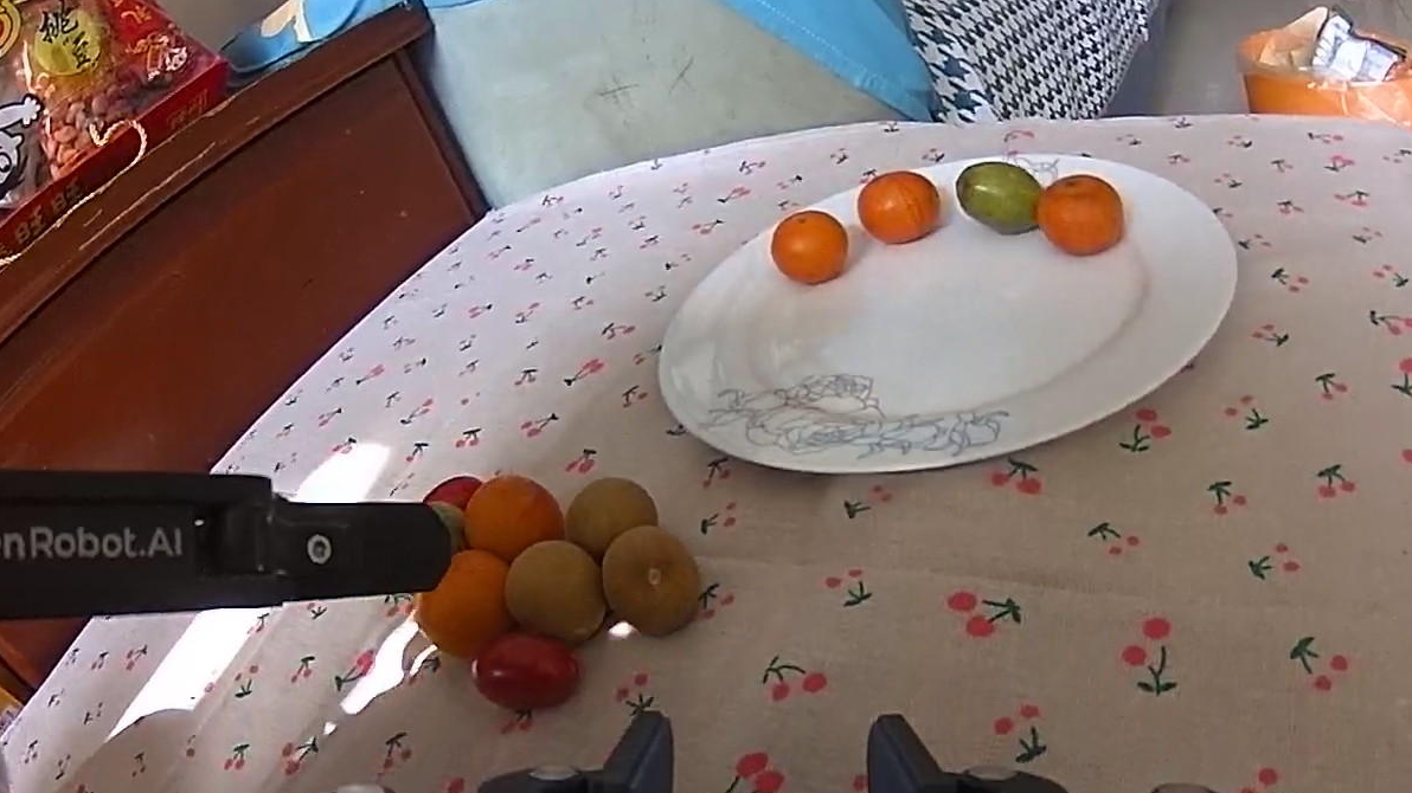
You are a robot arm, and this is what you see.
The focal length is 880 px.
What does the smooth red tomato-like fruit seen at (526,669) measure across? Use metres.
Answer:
0.021 m
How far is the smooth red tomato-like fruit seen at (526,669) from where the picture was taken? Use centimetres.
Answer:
22.5 cm
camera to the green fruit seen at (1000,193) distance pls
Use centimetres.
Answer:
30.8 cm
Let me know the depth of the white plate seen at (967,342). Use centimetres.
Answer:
27.9 cm
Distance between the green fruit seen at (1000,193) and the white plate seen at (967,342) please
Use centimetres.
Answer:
7.5 cm
